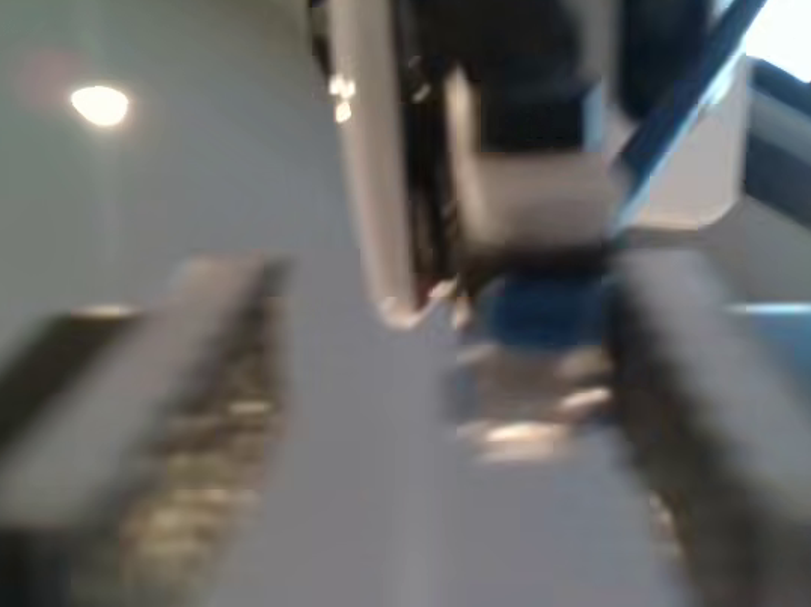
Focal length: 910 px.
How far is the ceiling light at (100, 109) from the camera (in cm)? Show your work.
True span ≈ 9.2 cm
Endpoints: (100, 85), (100, 128)
Apparent span = 128 - 85 = 43 px
Distance = focal length · true span / apparent span = 910 · 9.2 / 43 = 194.7 cm
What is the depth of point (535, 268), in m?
0.109
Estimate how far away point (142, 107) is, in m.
1.989
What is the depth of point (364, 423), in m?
1.717
